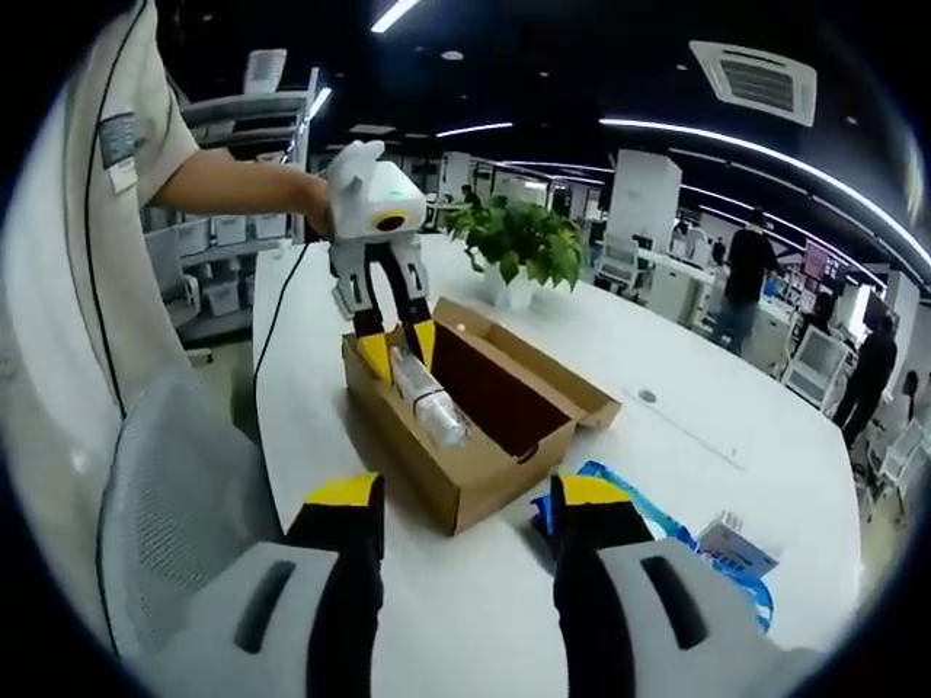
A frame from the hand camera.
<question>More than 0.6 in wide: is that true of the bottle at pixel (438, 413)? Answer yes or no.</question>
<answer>yes</answer>
